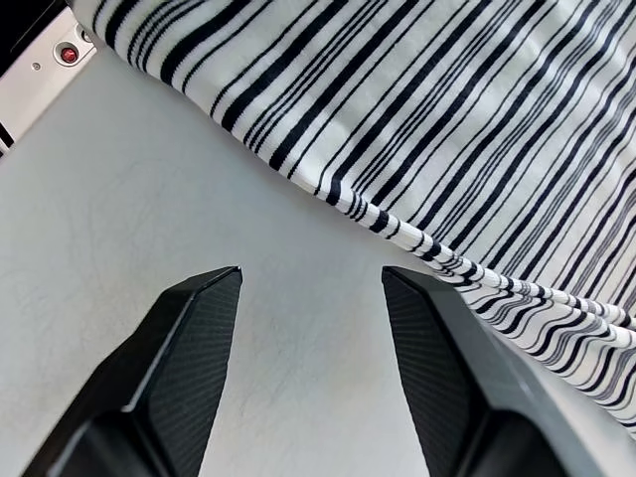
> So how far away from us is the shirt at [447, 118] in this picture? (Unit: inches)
~4.6 inches
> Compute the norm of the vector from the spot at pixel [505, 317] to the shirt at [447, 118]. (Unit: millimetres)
~83 millimetres
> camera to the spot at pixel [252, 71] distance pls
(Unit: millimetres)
~94 millimetres
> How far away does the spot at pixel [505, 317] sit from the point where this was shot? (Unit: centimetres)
~12.3 centimetres
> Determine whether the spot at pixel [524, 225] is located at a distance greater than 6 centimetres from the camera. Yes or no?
Yes
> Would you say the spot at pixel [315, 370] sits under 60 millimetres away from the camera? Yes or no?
No
